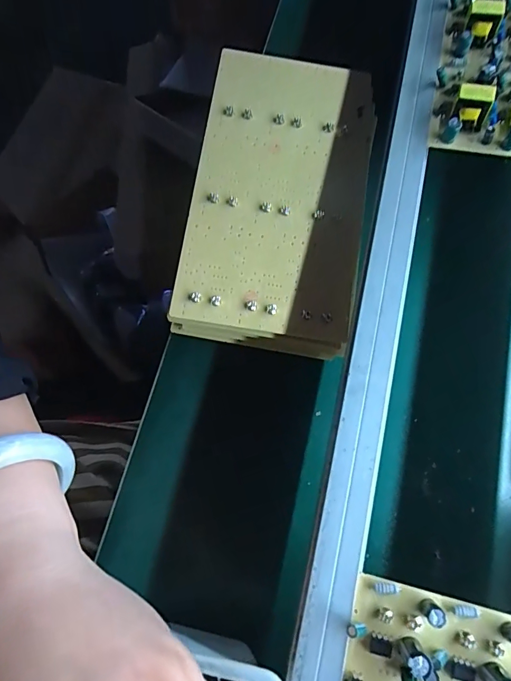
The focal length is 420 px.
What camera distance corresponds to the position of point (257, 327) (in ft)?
0.85

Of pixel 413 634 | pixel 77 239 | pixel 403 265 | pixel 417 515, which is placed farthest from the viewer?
pixel 77 239

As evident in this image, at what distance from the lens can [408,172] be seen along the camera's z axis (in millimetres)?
259

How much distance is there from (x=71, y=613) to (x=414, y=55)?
0.36 m

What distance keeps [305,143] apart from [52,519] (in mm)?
276

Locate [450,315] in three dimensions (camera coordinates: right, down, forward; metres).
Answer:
(0.144, -0.019, 0.310)

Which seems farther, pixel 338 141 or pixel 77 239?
pixel 77 239

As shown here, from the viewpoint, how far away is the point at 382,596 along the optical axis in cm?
19.3

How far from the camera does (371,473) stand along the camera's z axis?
20.9cm

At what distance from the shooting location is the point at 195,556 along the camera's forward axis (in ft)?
0.98

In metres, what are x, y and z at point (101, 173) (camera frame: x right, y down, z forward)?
(-0.338, -0.365, 0.920)

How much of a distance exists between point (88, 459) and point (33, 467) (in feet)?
0.73

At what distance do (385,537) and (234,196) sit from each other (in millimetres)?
238

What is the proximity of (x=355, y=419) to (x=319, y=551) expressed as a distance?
0.214 ft

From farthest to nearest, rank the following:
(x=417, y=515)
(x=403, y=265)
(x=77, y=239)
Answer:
(x=77, y=239)
(x=417, y=515)
(x=403, y=265)

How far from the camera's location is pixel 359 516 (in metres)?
0.20

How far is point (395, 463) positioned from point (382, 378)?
0.256 ft

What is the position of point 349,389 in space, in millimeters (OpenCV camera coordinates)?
(49, 26, 222)

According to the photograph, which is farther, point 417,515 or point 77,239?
point 77,239

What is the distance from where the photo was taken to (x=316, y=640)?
189mm

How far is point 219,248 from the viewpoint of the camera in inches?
10.65

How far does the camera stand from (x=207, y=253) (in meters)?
0.27

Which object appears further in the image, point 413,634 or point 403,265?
point 403,265
